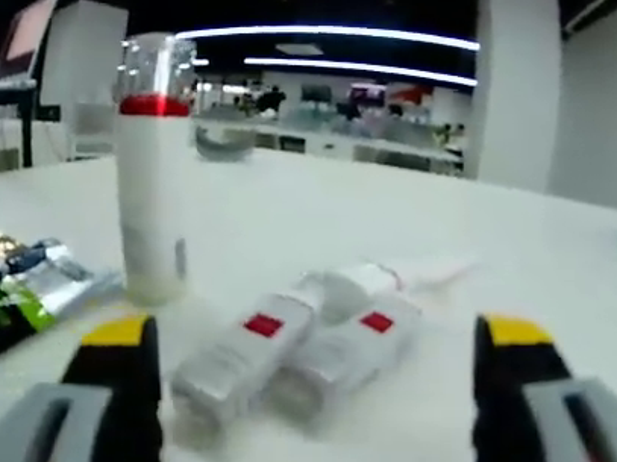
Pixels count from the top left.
What distance is there between the white bottle at (155,181) and the white table at (544,279) in mm?
379
What distance is there between the spot at pixel (178,227) and the spot at pixel (416,340) in mm?
165
What distance is there between the spot at pixel (584,159) and the spot at pixel (62,58) in mm?
6593
What distance is there between the spot at pixel (220,256) and the spot at pixel (347,78) in mm?
5230
Which one's nearer, the white table at (544,279) or the white bottle at (155,181)?
white bottle
Which is closer to where the photo was taken from, the spot at pixel (347,78) or the spot at pixel (178,227)?
spot at pixel (178,227)
